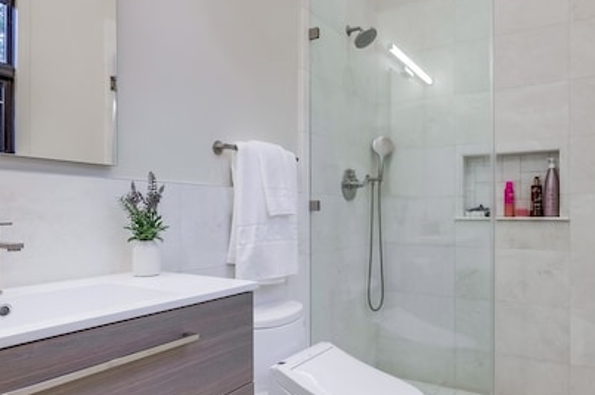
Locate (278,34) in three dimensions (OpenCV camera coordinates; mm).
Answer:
(-81, -738, 2044)

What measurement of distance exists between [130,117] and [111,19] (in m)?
0.28

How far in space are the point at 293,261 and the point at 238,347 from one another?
0.75 metres

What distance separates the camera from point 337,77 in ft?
7.61

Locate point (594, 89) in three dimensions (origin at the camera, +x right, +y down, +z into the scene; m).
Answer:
(1.51, -0.55, 2.15)

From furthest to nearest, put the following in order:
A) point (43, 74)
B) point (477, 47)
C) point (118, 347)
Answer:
point (477, 47) > point (43, 74) > point (118, 347)

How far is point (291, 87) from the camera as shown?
211cm

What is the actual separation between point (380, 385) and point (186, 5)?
1488mm

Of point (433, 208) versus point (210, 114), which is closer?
point (210, 114)

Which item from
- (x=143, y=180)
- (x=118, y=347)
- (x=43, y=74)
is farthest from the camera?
(x=143, y=180)

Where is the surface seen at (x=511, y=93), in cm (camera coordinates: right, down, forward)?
(118, -57, 237)

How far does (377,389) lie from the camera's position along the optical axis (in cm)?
142

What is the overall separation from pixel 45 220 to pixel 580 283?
7.71 feet

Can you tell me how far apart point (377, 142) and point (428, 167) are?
31 cm

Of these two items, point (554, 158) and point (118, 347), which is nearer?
point (118, 347)

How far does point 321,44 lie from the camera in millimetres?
2273

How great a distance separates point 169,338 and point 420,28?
6.34ft

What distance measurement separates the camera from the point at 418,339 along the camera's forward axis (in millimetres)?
2159

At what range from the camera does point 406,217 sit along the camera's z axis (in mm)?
2228

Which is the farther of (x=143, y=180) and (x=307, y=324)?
(x=307, y=324)

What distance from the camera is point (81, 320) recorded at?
0.76 m

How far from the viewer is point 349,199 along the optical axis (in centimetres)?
232

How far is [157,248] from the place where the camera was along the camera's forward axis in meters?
1.32
